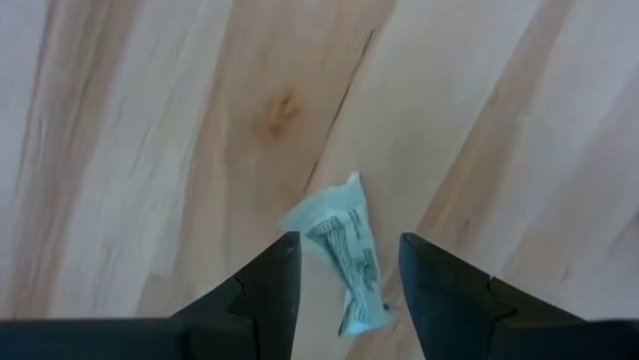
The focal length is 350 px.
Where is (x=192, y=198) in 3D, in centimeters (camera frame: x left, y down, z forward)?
(4.3, 0.6, 11.5)

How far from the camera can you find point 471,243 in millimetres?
141

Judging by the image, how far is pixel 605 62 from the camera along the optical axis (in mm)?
122

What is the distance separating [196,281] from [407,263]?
77 mm

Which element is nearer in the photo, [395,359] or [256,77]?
[256,77]

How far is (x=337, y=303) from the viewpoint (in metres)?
0.140

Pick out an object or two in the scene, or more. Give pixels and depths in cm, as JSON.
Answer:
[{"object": "single sachet", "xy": [345, 267], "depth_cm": 12.8}]

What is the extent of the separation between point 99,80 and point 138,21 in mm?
20

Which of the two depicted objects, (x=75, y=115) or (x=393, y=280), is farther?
(x=393, y=280)

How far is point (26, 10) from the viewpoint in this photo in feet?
0.296

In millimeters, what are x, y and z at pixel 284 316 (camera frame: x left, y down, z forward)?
(8, 32, 79)

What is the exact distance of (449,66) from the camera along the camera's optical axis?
0.372ft

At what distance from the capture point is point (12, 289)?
116 millimetres

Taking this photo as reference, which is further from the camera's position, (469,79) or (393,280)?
(393,280)

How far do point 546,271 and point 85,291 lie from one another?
18.9 centimetres

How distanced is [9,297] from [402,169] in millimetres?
143

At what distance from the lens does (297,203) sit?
0.400 ft

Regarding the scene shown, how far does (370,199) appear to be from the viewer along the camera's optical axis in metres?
0.126
